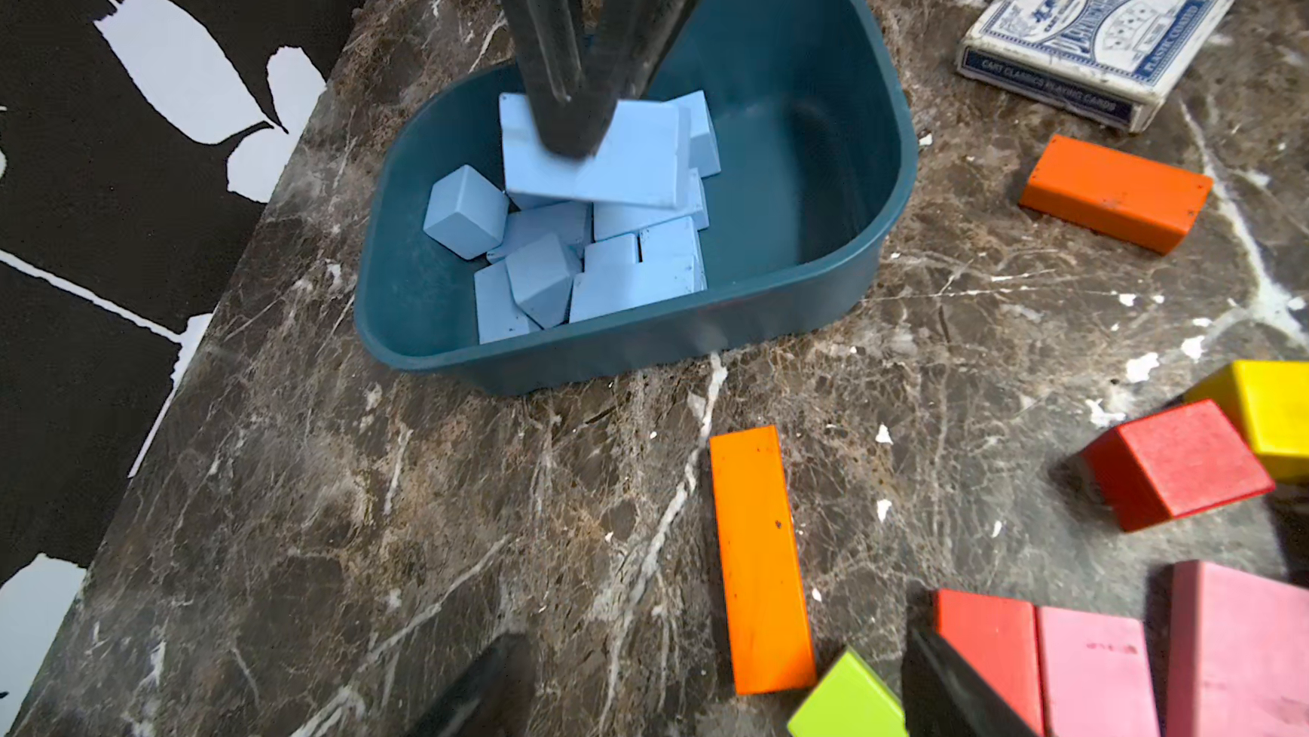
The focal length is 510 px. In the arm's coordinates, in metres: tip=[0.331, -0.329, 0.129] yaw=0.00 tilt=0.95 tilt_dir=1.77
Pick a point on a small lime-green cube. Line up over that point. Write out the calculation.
Small lime-green cube: pixel (849, 734)
Going straight down, the gripper lands at: (784, 639)
Offset right in the image ≈ 0.020 m
Offset up in the image ≈ -0.023 m
Image right, in the arm's axes = (cos(yaw), sin(yaw)) = (cos(0.00), sin(0.00)) = (1.000, 0.000)
Image up, in the arm's axes = (-sin(yaw), cos(yaw)) = (0.000, 1.000)
Move = offset right * image right + offset up * image up = 0.020 * (1.000, 0.000) + (-0.023) * (0.000, 1.000) = (0.020, -0.023) m
Target = tip + move = (0.331, -0.329) + (0.020, -0.023) = (0.351, -0.352) m
Distance to move = sqrt(0.020^2 + (-0.023)^2) = 0.030 m
Lined up before moving (within 0.02 m)? 0.030 >= 0.02, so no
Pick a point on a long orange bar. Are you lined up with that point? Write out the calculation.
Long orange bar: pixel (762, 563)
Going straight down, the gripper lands at: (784, 639)
Offset right in the image ≈ -0.007 m
Offset up in the image ≈ 0.025 m
Image right, in the arm's axes = (cos(yaw), sin(yaw)) = (cos(0.00), sin(0.00)) = (1.000, 0.000)
Image up, in the arm's axes = (-sin(yaw), cos(yaw)) = (0.000, 1.000)
Move = offset right * image right + offset up * image up = -0.007 * (1.000, 0.000) + 0.025 * (0.000, 1.000) = (-0.007, 0.025) m
Target = tip + move = (0.331, -0.329) + (-0.007, 0.025) = (0.324, -0.304) m
Distance to move = sqrt((-0.007)^2 + 0.025^2) = 0.026 m
Lined up (within 0.02 m)? 0.026 >= 0.02, so no
